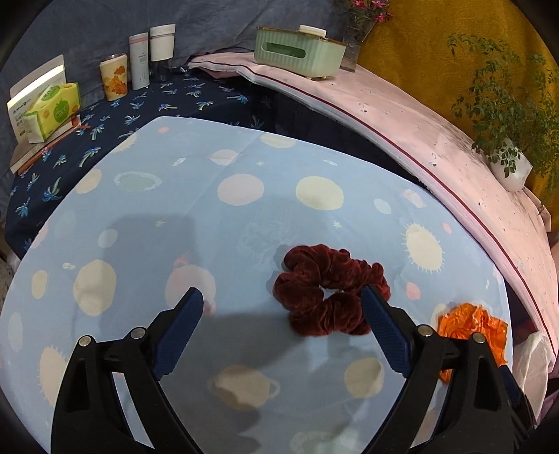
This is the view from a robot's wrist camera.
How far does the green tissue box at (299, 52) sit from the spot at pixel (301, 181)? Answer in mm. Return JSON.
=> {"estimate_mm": 340}
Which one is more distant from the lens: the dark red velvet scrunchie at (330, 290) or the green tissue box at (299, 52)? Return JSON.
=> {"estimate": "green tissue box"}
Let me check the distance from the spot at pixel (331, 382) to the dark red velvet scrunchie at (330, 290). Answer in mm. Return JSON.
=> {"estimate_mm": 70}
